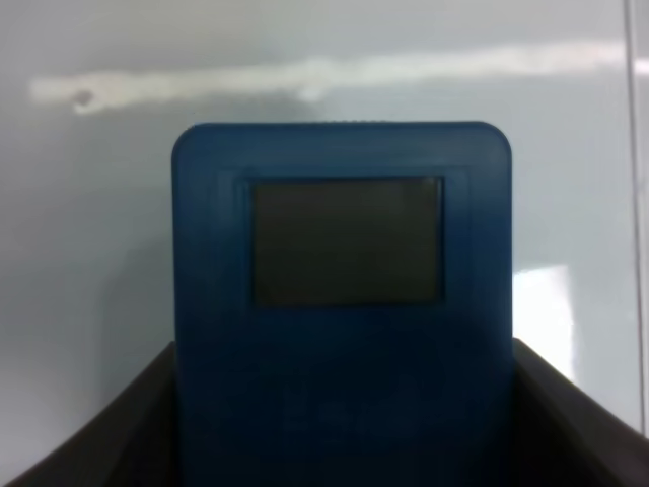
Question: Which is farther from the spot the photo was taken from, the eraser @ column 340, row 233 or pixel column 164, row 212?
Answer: Pixel column 164, row 212.

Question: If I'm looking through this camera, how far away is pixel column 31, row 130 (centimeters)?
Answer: 16.0 cm.

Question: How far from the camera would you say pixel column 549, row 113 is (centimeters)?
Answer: 17.6 cm.

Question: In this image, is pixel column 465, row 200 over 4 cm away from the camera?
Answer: Yes.

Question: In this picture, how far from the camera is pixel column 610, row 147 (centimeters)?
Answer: 17.9 cm.

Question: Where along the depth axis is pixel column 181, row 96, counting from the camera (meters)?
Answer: 0.168 m.

